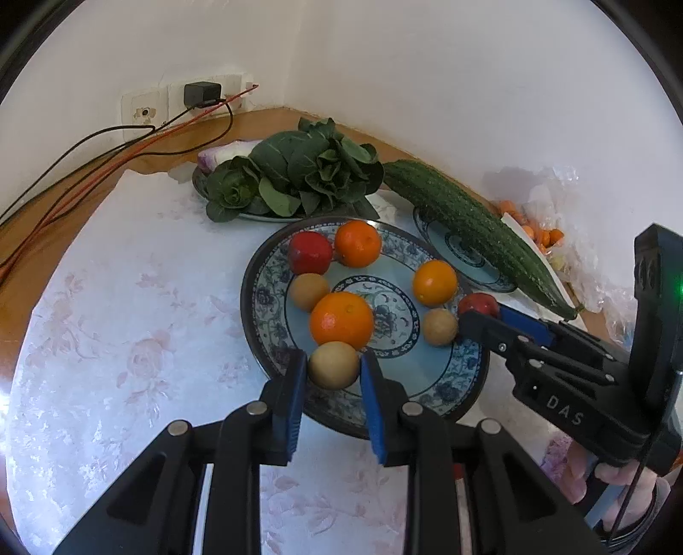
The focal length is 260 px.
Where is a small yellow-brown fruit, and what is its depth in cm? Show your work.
Location: (334, 370)
Opposite edges: (333, 390), (334, 341)
Size in the image = sqrt((334 - 333)^2 + (390 - 341)^2) = 49 px
True size: about 2.2 cm
Depth = focal length * true size / size in the image = 260 * 2.2 / 49 = 11.7 cm
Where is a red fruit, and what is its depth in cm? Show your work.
Location: (310, 252)
Opposite edges: (287, 253), (333, 253)
Size in the image = 333 - 287 = 46 px
True size: about 3.0 cm
Depth = focal length * true size / size in the image = 260 * 3.0 / 46 = 17.0 cm
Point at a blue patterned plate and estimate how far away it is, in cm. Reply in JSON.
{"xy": [261, 299], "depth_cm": 15.3}
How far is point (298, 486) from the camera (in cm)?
10.1
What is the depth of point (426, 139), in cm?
44.6
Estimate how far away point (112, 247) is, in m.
0.16
